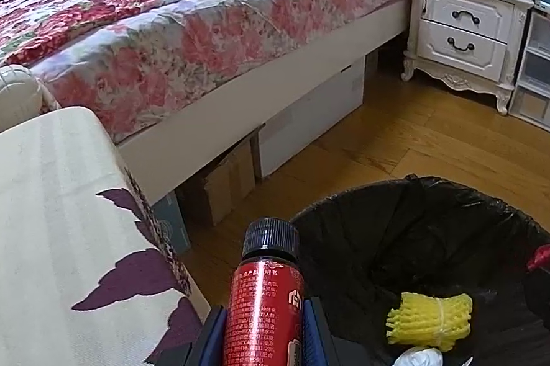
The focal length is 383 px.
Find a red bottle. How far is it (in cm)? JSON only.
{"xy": [260, 349], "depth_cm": 9.8}
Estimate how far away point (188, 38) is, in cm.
64.6
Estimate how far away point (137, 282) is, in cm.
16.4
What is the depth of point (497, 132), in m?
1.320
